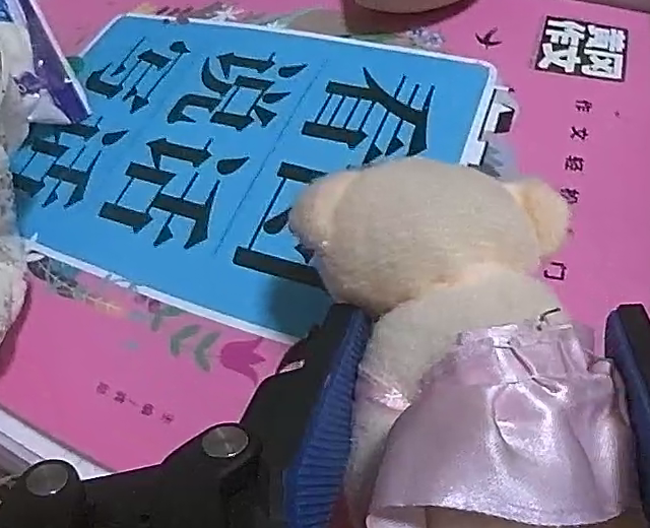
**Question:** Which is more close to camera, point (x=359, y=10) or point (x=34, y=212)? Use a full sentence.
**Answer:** Out of point (x=359, y=10) and point (x=34, y=212), closest to the camera is point (x=34, y=212).

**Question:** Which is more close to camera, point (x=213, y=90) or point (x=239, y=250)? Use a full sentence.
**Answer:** Out of point (x=213, y=90) and point (x=239, y=250), closest to the camera is point (x=239, y=250).

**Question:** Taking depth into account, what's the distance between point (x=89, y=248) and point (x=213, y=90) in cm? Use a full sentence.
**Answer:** Point (x=213, y=90) lies at a distance from point (x=89, y=248) of about 7.1 cm.

